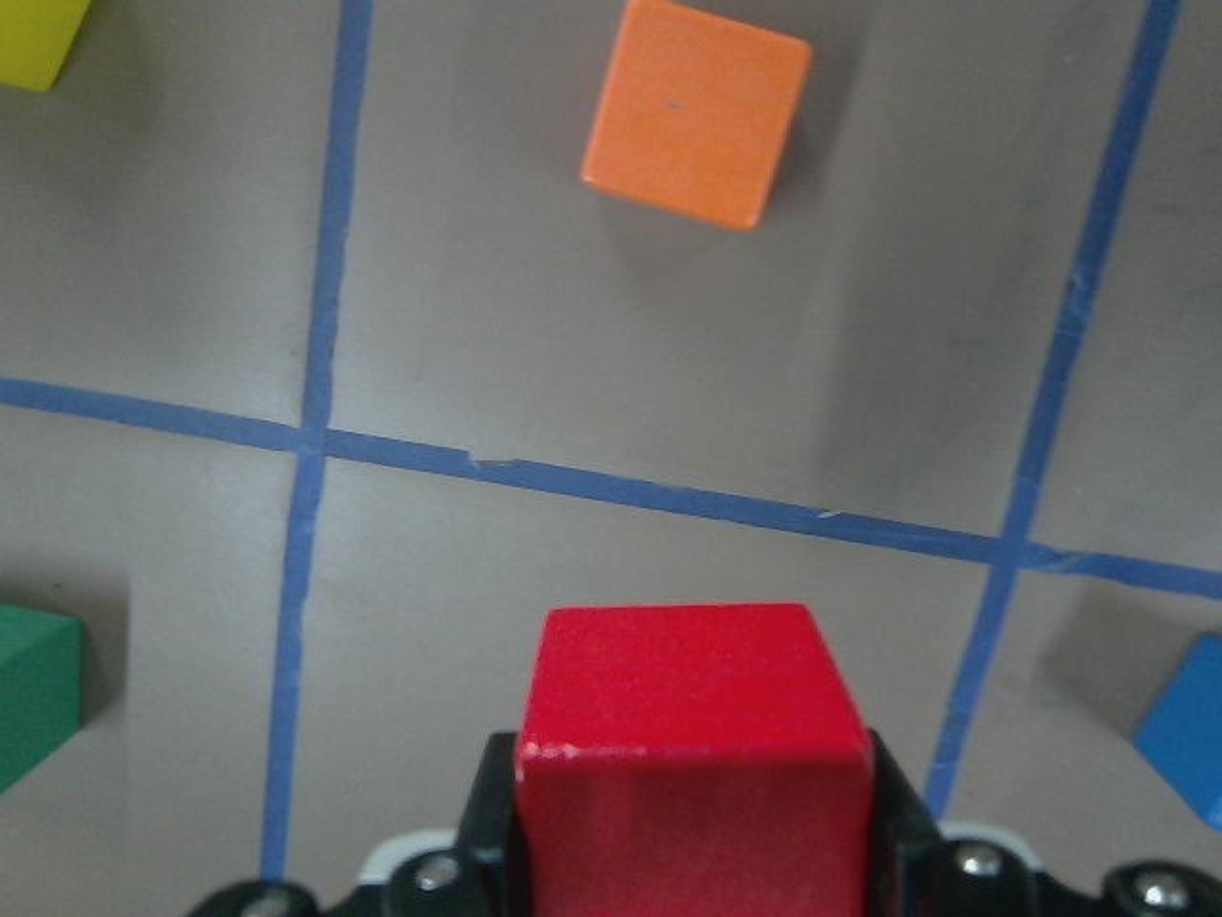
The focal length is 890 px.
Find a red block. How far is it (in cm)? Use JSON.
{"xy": [697, 765], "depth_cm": 12.1}
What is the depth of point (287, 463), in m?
0.311
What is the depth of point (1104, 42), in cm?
26.7
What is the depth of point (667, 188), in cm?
23.7
